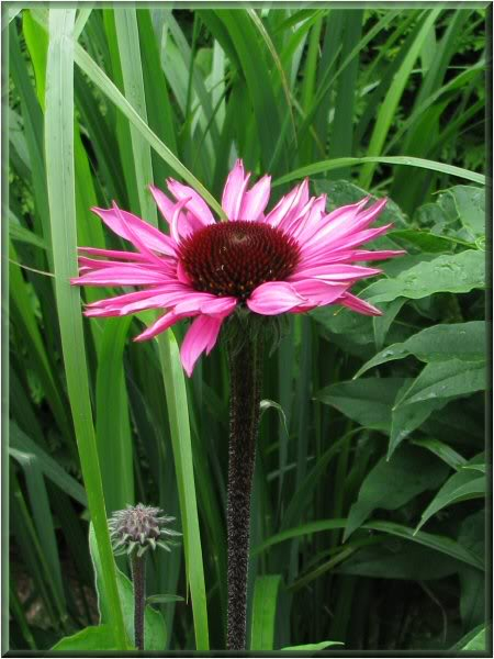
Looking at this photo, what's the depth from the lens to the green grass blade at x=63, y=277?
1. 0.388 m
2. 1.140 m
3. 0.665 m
1
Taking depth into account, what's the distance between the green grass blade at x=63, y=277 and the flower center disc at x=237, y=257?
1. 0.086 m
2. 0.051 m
2
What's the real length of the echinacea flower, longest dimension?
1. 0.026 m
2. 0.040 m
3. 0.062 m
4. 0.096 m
4
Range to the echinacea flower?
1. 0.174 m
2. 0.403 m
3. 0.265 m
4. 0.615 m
2
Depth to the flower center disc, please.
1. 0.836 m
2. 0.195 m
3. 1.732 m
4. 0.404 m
4
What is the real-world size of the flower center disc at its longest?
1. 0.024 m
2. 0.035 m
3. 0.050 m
2
